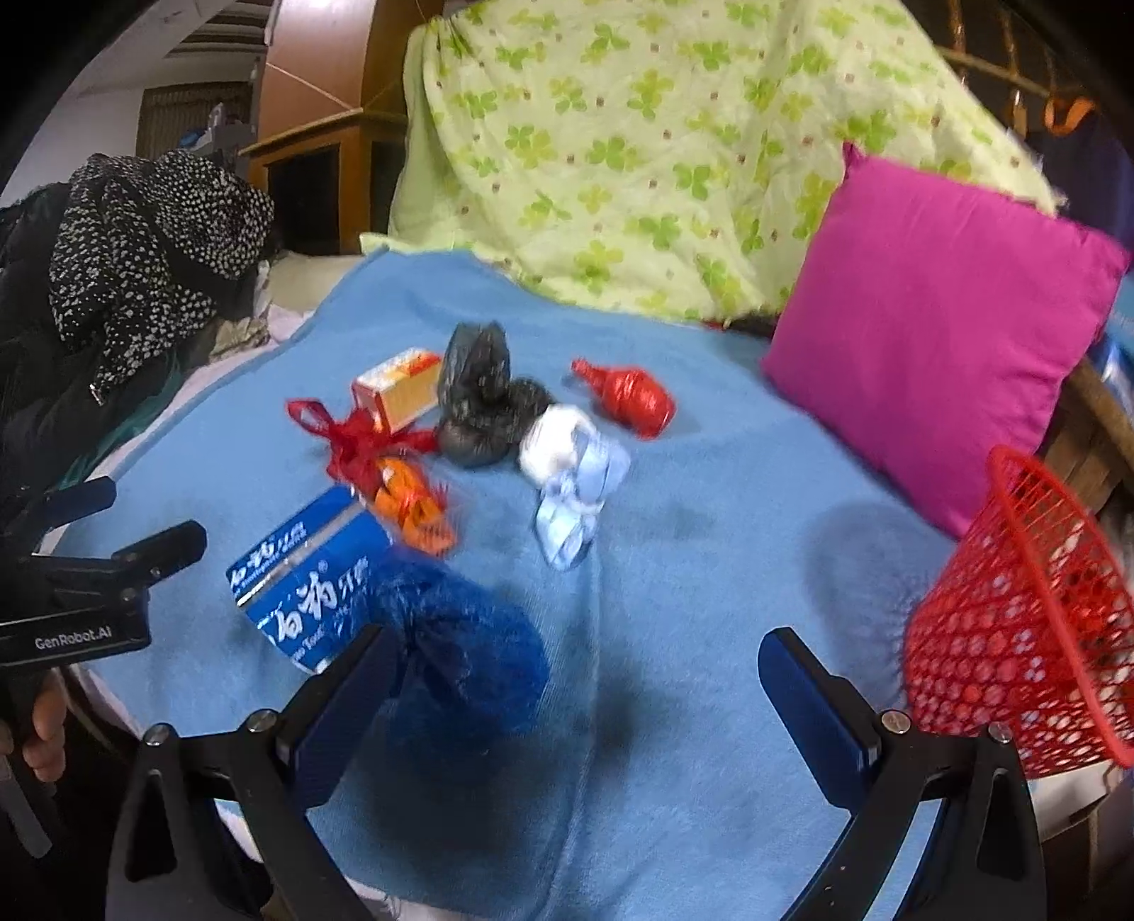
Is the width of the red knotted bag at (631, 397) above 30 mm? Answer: Yes.
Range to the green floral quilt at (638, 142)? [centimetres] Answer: Roughly 73.6 cm.
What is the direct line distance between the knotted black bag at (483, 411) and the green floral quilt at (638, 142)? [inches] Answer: Roughly 35.4 in.
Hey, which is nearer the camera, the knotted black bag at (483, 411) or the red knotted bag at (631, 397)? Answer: The knotted black bag.
